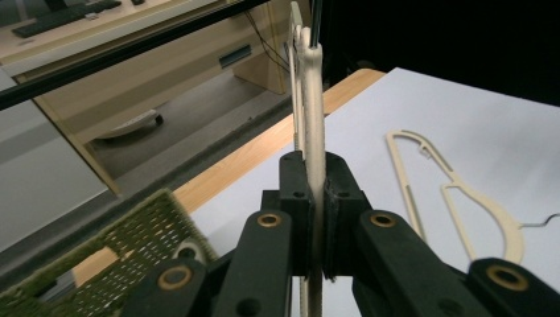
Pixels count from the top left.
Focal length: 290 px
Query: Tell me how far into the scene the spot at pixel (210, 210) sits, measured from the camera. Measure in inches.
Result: Roughly 18.8 in
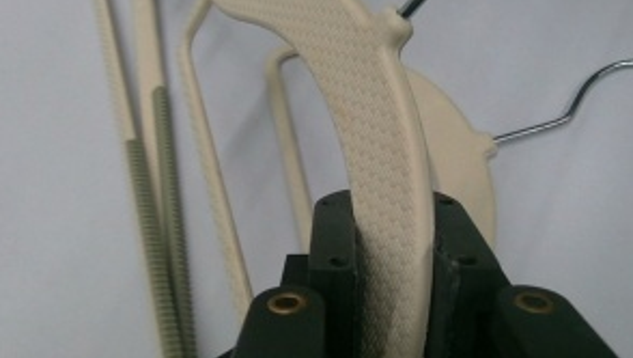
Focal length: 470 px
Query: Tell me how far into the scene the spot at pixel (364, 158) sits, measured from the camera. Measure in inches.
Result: Roughly 3.4 in
